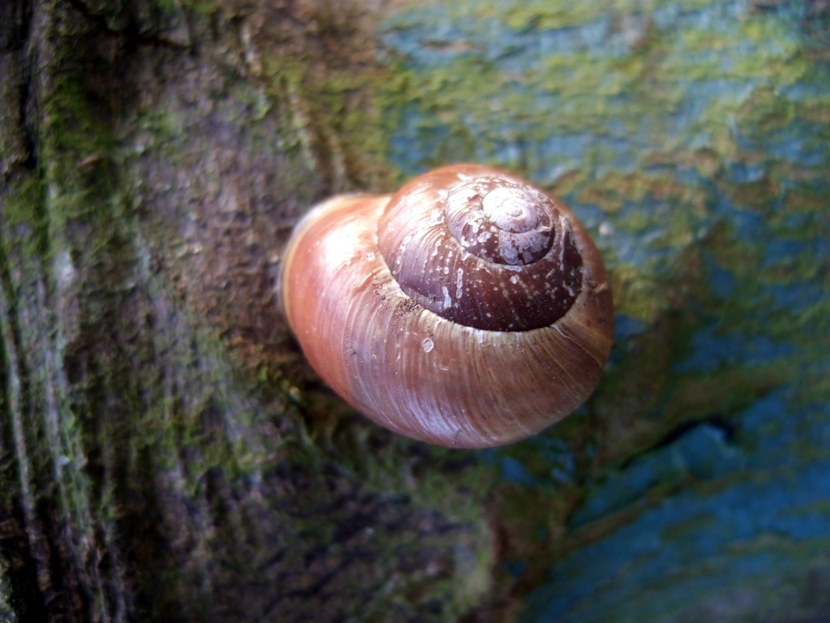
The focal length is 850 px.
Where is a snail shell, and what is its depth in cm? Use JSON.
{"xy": [452, 307], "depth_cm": 5.2}
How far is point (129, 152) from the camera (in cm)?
6.2
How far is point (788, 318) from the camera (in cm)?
7.1
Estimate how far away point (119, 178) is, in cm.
6.2
